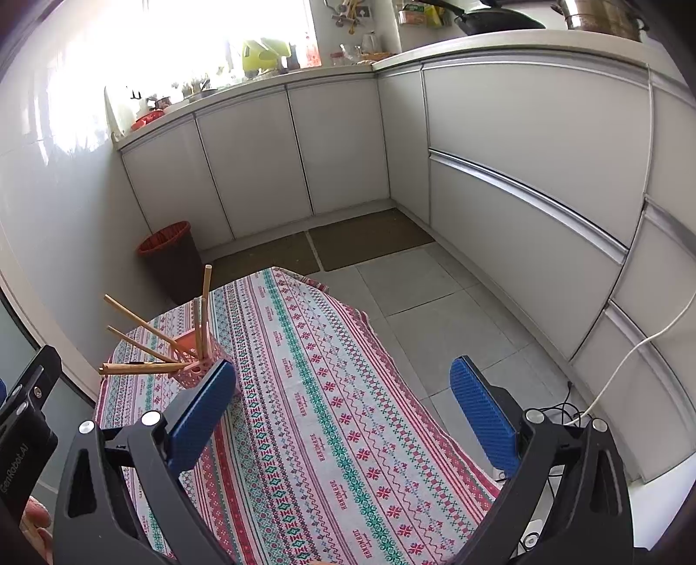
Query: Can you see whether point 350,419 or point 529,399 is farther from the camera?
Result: Point 529,399
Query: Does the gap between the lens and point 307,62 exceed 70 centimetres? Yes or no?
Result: Yes
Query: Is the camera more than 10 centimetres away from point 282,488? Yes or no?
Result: Yes
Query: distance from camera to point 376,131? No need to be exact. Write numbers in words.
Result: One hundred nine centimetres
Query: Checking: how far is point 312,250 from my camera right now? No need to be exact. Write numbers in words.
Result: One hundred nineteen centimetres
